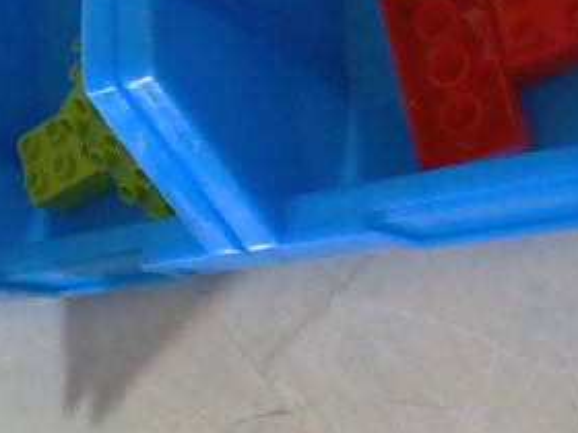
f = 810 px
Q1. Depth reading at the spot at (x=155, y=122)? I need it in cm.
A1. 20.9 centimetres

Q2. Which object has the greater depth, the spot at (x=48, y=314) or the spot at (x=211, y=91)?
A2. The spot at (x=48, y=314)

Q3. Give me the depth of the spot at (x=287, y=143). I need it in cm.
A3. 24.8 centimetres

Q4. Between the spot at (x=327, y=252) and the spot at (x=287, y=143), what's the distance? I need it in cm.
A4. 3.7 centimetres

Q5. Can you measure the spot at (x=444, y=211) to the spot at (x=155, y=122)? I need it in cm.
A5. 8.0 centimetres

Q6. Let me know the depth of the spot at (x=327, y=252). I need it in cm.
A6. 25.7 centimetres

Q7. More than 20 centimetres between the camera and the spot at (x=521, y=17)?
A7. Yes

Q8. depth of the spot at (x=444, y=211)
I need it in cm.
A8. 22.0 centimetres

